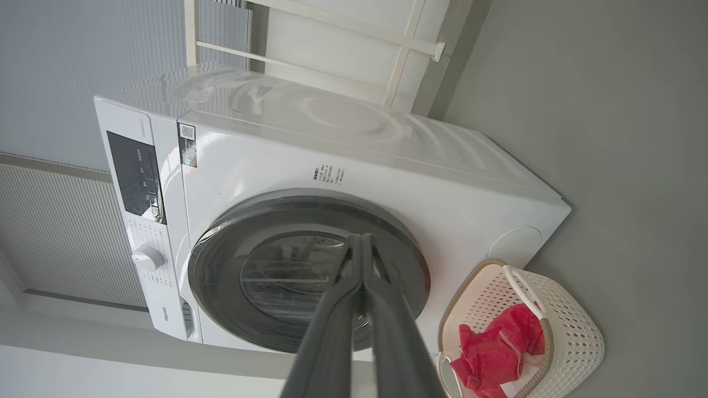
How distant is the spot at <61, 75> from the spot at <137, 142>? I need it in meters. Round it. 1.19
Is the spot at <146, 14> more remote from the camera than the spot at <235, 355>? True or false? False
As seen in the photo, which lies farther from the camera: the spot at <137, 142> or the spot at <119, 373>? spot at <119, 373>
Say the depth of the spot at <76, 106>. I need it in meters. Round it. 1.14
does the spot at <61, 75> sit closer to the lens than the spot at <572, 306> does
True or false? False
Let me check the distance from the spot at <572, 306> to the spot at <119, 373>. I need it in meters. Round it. 2.10
